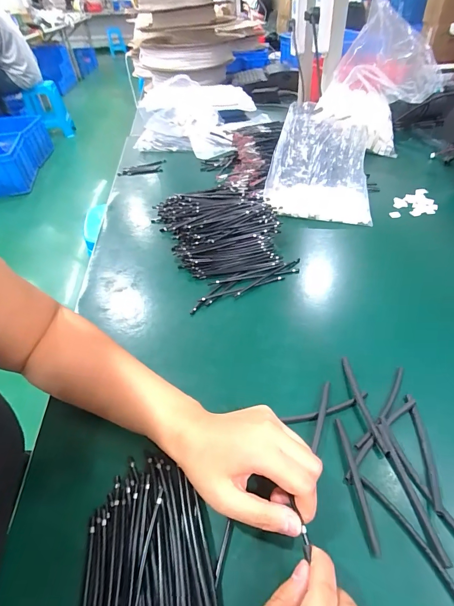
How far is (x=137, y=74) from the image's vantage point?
71.91 inches

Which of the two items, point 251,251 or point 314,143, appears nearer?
point 251,251

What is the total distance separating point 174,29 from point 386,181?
124.3 centimetres

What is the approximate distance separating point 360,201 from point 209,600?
626 mm

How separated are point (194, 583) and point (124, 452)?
0.13 meters

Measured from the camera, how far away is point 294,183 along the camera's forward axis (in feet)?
2.14

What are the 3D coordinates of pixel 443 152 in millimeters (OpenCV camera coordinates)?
(563, -391, 792)

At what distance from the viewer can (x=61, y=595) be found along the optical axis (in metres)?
0.25

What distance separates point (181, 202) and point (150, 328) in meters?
0.26

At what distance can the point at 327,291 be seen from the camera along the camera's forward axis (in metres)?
0.59

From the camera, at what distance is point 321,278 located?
58.3 centimetres

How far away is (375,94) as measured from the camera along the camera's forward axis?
829 millimetres

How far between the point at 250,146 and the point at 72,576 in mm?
719

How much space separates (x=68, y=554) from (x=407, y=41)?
1.15 metres

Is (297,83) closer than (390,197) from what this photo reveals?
No

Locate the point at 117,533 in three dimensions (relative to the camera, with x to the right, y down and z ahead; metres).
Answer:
(-0.091, 0.193, 0.271)

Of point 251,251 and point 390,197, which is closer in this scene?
point 251,251

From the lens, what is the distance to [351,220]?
1.958 ft

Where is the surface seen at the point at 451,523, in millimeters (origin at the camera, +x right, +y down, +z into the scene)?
(192, 188, 256)

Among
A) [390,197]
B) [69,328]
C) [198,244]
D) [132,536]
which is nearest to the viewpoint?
[132,536]

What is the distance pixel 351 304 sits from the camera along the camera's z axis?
590 millimetres

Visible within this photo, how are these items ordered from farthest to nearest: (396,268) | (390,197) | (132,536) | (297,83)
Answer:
(297,83)
(390,197)
(396,268)
(132,536)

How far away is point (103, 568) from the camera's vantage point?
0.848ft
